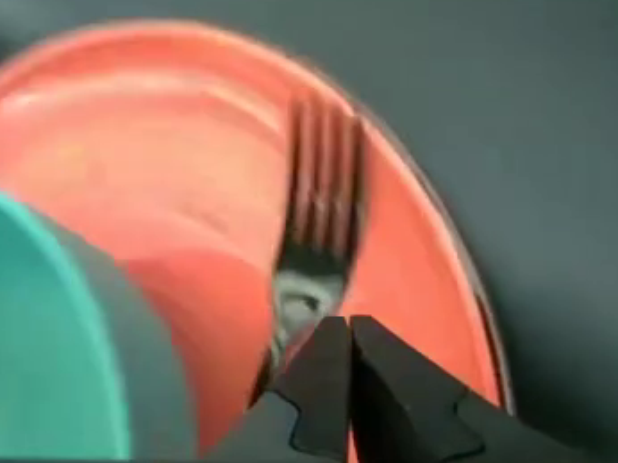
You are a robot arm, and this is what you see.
fingertip move to the fork at column 318, row 185	Left: 0.0 inches; up: 0.4 inches; forward: 2.7 inches.
